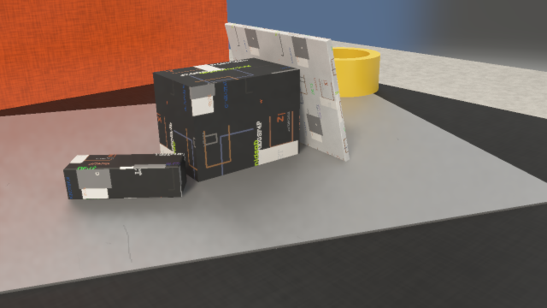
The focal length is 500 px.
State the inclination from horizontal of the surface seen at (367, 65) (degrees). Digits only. 90
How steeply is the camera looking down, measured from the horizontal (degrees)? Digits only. 21
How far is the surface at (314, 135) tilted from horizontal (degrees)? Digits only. 76
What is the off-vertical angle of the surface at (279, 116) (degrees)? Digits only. 0
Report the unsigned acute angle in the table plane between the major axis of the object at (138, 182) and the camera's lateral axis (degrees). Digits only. 1
